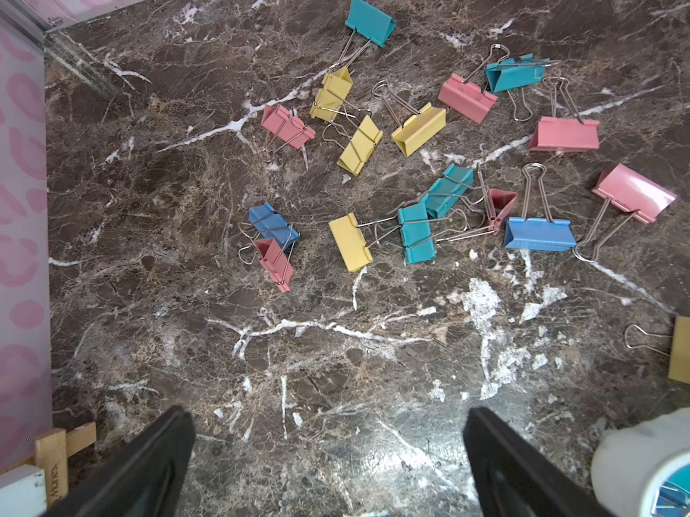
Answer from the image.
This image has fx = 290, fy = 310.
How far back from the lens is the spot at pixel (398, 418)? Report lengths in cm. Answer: It's roughly 27.5 centimeters from the lens.
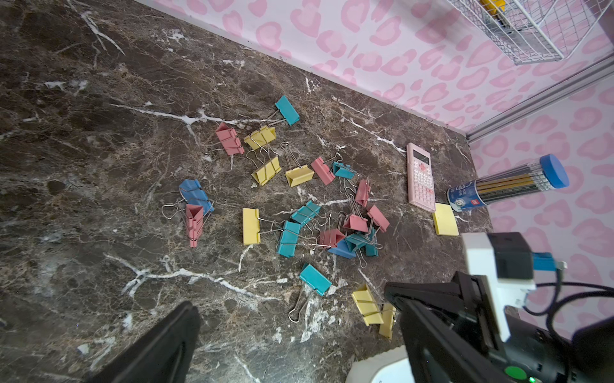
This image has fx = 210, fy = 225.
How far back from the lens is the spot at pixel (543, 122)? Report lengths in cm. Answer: It's roughly 63.6 centimeters from the lens.
